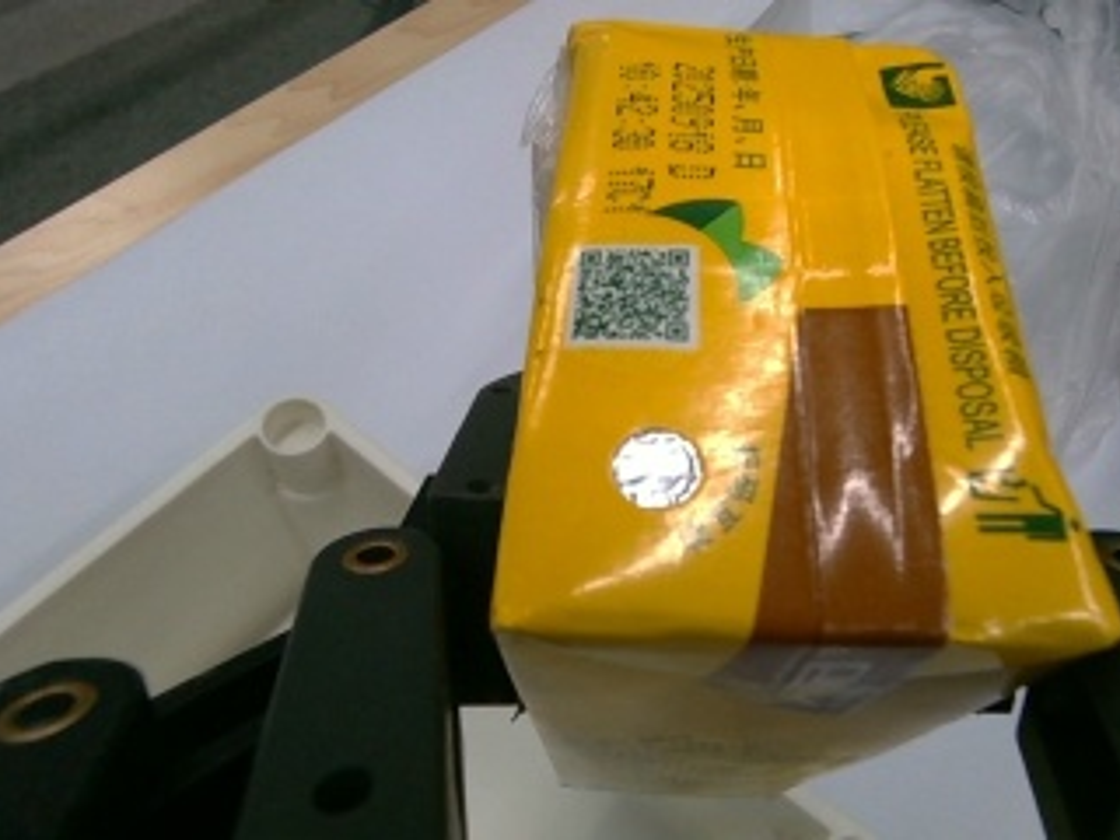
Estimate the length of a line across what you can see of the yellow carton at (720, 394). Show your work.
Physical size ≈ 5.1 cm
Edges: (511, 460), (1012, 303)
Apparent size = √((1012 − 511)² + (460 − 303)²) = 525 px
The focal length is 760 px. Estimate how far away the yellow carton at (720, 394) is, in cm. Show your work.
Distance = focal length × physical size ÷ apparent size = 760 × 5.1 ÷ 525 = 7.4 cm
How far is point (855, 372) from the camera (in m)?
0.071
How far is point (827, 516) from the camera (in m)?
0.064
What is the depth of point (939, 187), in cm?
8.2
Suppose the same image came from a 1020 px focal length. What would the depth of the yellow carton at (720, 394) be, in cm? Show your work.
Distance = focal length × physical size ÷ apparent size = 1020 × 5.1 ÷ 525 = 9.9 cm
